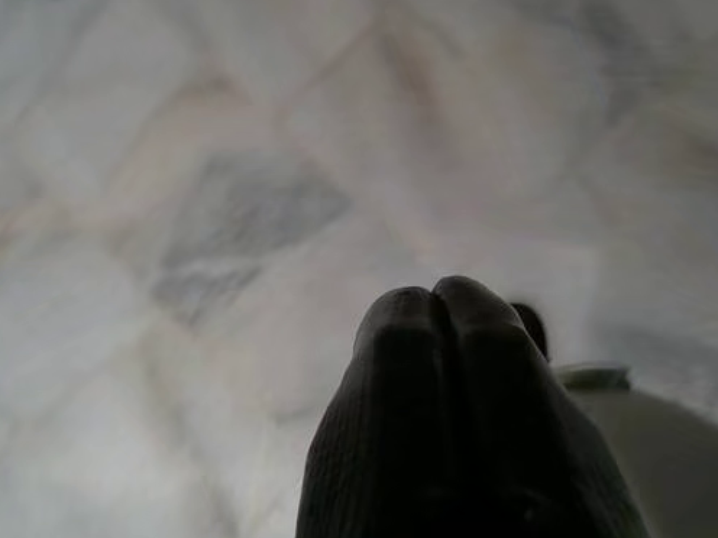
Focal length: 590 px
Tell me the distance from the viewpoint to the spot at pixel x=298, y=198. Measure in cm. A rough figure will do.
66 cm
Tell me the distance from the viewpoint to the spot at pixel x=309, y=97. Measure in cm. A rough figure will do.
67 cm
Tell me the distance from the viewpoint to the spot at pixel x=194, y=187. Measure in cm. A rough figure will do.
70 cm
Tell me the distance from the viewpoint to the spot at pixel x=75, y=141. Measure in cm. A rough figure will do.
77 cm
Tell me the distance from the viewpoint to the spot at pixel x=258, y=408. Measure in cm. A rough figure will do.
66 cm
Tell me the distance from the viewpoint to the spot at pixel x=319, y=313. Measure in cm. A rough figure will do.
65 cm
